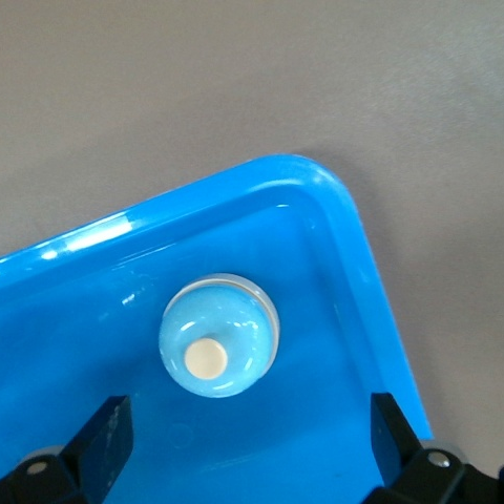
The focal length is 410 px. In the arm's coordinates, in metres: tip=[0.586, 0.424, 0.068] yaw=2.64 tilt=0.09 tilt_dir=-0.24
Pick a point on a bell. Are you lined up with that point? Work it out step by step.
Bell: at (219, 337)
Spot straight below the gripper: (261, 365)
Gap right in the picture ≈ -0.018 m
Gap up in the picture ≈ 0.016 m
Picture right, in the arm's axes = (cos(yaw), sin(yaw)) = (cos(2.64), sin(2.64)) = (-0.877, 0.481)
Picture up, in the arm's axes = (-sin(yaw), cos(yaw)) = (-0.481, -0.877)
Move = gap right × picture right + gap up × picture up = -0.018 × (-0.877, 0.481) + 0.016 × (-0.481, -0.877) = (0.008, -0.023) m
New position = tip + move = (0.586, 0.424) + (0.008, -0.023) = (0.594, 0.401) m
Distance to move = √(0.008² + (-0.023)²) = 0.024 m
Lined up (within 0.02 m)? 0.024 ≥ 0.02, so no
